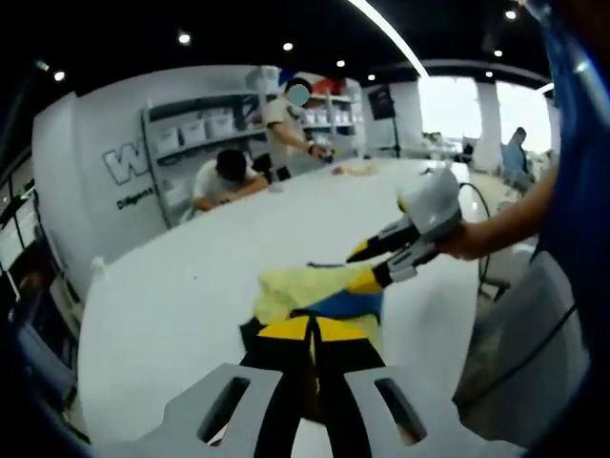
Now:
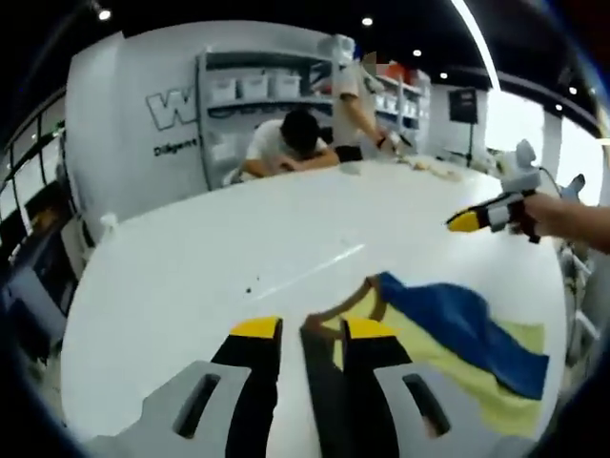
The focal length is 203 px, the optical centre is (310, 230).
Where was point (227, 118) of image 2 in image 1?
[175, 164]
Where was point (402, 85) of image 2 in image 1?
[330, 97]
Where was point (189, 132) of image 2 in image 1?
[144, 182]
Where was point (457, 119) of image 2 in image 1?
[380, 117]
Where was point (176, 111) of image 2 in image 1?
[130, 164]
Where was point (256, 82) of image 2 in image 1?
[195, 127]
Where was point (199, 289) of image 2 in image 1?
[168, 285]
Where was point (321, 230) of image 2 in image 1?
[243, 237]
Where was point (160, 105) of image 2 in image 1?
[115, 161]
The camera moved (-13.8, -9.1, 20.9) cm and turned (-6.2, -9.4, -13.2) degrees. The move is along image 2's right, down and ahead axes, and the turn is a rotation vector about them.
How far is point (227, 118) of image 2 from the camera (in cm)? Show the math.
Match in image 1: (175, 164)
Lens distortion: too large to triangulate
Depth ≈ 206.2 cm
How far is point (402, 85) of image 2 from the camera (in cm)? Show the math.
Match in image 1: (330, 97)
Lens distortion: too large to triangulate
Depth ≈ 265.0 cm
